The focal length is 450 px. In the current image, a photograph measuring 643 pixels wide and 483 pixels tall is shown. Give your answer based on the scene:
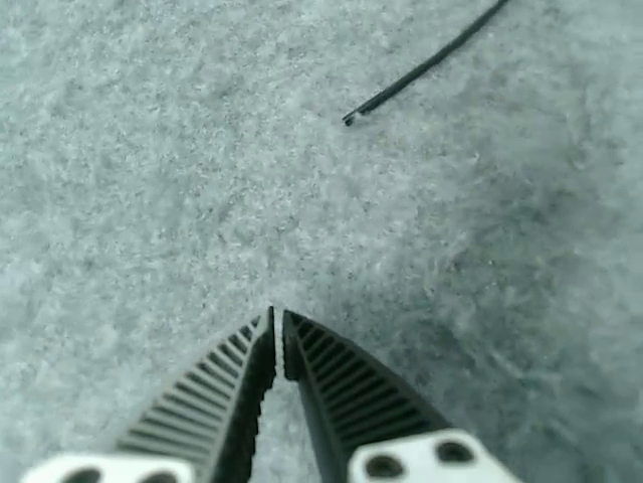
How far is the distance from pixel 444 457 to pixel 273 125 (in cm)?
13.8

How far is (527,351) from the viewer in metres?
0.145

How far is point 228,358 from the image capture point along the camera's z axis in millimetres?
105

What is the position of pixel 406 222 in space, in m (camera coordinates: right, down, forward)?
(0.031, -0.007, 0.161)

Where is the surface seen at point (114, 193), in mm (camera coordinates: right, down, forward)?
(-82, -19, 181)

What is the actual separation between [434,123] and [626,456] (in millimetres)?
124

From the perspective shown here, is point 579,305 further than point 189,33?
No

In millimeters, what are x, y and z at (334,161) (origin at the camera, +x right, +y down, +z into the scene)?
(6, -31, 172)

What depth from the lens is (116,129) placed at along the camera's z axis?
0.619ft

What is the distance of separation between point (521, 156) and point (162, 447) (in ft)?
0.477

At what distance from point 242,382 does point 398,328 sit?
0.070m

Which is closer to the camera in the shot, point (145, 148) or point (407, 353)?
point (407, 353)

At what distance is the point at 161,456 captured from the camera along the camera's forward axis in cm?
7.5

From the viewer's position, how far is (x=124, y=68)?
19.7cm

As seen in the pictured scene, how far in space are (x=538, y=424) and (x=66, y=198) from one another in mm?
189

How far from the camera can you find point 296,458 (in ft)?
0.474

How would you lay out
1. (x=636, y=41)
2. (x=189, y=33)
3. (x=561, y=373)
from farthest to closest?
(x=189, y=33), (x=636, y=41), (x=561, y=373)

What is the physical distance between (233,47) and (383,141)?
0.253 ft

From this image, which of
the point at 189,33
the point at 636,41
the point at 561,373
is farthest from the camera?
the point at 189,33

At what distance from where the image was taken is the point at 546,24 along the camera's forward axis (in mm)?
175

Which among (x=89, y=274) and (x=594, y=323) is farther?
(x=89, y=274)

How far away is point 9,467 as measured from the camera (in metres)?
0.155

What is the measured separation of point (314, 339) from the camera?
117 mm
